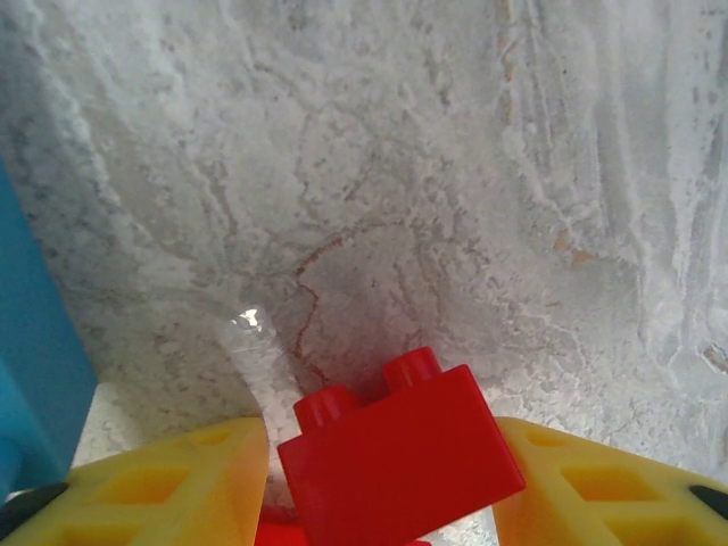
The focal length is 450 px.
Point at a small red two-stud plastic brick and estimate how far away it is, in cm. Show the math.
Position in the image: (388, 471)
Opposite edges: (294, 497), (489, 412)
Span in pixels = √((489 - 294)² + (497 - 412)²) = 213 px
Physical span ≈ 3.1 cm
Depth = focal length · physical span / span in pixels = 450 · 3.1 / 213 = 6.5 cm
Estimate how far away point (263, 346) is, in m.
0.081
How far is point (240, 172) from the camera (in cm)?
6.4
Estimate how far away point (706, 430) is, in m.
0.151
